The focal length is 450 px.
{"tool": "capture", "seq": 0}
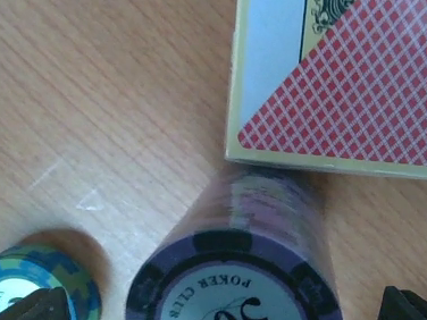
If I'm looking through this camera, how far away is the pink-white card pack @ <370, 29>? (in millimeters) 110 mm
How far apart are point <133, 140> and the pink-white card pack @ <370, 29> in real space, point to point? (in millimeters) 81 mm
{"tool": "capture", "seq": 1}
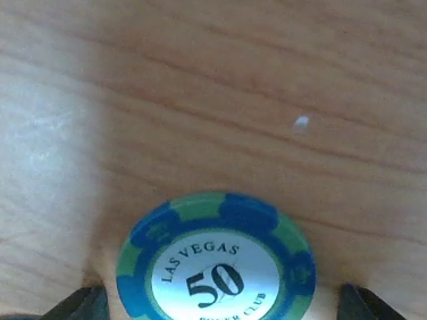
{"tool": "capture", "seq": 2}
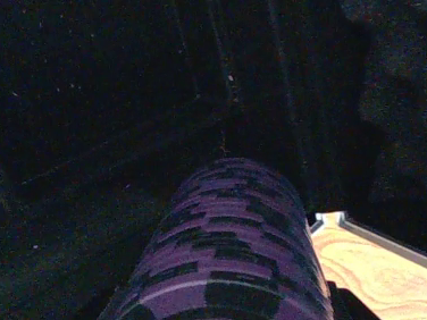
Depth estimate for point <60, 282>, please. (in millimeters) 126 mm
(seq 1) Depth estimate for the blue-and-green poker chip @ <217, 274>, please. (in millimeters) 87 mm
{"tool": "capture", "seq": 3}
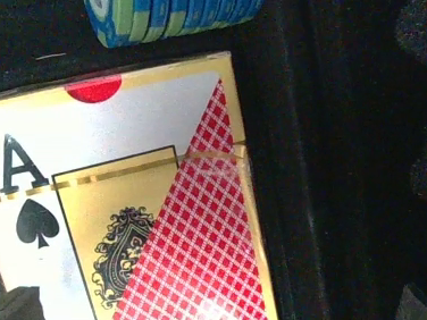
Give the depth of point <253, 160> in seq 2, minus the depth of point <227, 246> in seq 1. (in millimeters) 48 mm
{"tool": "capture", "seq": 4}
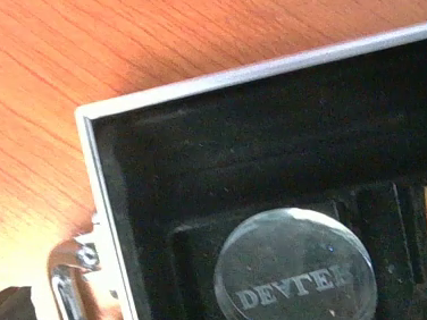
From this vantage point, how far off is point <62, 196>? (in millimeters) 200 mm
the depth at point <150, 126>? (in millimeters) 168 mm
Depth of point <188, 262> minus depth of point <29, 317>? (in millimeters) 90 mm
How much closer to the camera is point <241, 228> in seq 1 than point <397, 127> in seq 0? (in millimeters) 31 mm
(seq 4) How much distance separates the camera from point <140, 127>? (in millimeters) 167 mm
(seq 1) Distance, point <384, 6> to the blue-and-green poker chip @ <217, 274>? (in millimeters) 56 mm
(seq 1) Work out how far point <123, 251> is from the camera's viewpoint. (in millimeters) 86 mm
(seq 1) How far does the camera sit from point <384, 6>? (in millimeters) 68 mm
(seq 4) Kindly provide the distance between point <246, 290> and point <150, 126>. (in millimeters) 76 mm
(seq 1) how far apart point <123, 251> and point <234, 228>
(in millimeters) 22 mm
